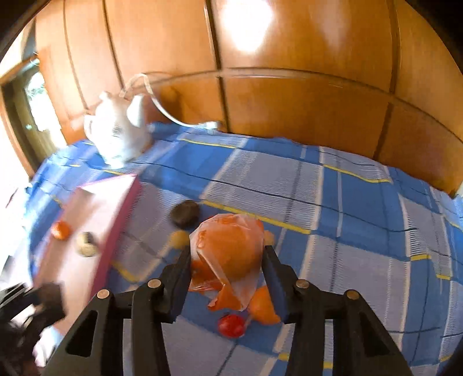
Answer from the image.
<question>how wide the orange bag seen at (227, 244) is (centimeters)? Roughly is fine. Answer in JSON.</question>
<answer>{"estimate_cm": 4}</answer>
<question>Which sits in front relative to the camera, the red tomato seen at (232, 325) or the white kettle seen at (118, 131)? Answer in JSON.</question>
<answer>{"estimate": "red tomato"}</answer>
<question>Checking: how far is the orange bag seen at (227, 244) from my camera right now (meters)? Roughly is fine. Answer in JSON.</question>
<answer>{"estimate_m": 0.10}</answer>
